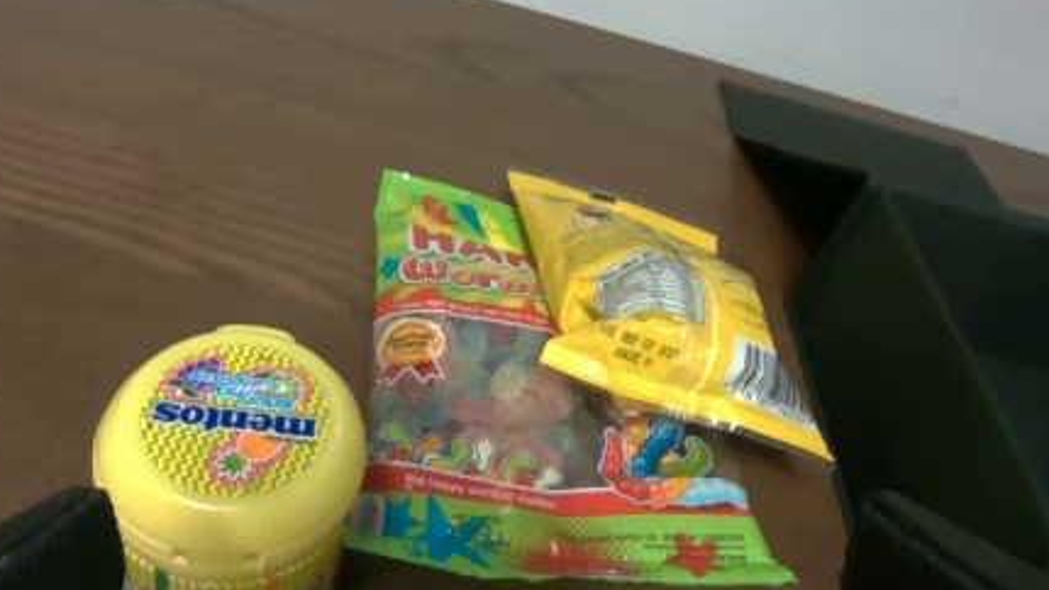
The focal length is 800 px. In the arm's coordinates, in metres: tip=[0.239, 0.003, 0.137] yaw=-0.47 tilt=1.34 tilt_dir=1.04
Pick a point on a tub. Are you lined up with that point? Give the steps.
Tub: at (230, 486)
Where the gripper would land if lowered straight down: below the picture
Gap right in the picture ~ -0.035 m
Gap up in the picture ~ 0.040 m
Picture right, in the arm's axes = (cos(yaw), sin(yaw)) = (cos(-0.47), sin(-0.47)) = (0.892, -0.453)
Picture up, in the arm's axes = (-sin(yaw), cos(yaw)) = (0.453, 0.892)
Move = gap right * picture right + gap up * picture up = -0.035 * (0.892, -0.453) + 0.040 * (0.453, 0.892) = (-0.013, 0.052) m
New position = tip + move = (0.239, 0.003) + (-0.013, 0.052) = (0.226, 0.055) m
Length of the move = sqrt((-0.013)**2 + 0.052**2) = 0.054 m
Lined up (within 0.02 m)? 0.054 >= 0.02, so no
